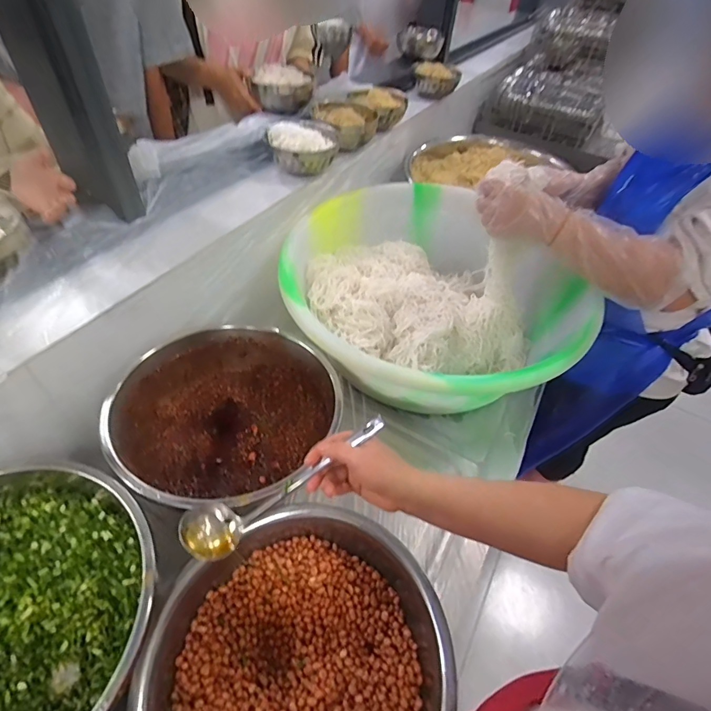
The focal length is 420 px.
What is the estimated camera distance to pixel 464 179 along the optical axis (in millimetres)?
1332

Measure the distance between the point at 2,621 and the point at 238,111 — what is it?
3.789 feet

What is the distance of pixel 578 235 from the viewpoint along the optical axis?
2.082 feet

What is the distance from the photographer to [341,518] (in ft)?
1.891

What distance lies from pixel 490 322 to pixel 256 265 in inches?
19.92

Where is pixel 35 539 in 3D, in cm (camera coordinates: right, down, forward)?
(-40.6, 23.4, 53.1)

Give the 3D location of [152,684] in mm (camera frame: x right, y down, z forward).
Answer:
(-237, 386, 489)

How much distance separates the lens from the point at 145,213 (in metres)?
0.764

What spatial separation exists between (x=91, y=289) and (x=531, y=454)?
1074 millimetres

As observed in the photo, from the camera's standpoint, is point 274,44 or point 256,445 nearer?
point 256,445

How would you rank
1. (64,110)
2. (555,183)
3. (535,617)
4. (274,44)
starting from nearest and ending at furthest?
1. (64,110)
2. (555,183)
3. (274,44)
4. (535,617)

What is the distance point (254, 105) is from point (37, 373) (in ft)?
2.735

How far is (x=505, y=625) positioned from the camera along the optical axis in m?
1.231

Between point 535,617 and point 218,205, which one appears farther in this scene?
point 535,617

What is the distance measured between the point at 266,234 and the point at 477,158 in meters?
0.865

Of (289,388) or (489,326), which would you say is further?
(489,326)

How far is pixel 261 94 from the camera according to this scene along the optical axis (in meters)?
1.035

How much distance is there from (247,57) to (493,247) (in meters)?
0.868

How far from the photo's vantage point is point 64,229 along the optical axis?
0.694 meters

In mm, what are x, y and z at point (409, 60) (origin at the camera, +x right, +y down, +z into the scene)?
(192, -1043, 1477)

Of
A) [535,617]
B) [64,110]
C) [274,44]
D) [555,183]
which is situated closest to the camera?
[64,110]

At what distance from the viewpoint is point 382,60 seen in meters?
1.721

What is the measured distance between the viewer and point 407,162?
125.0cm
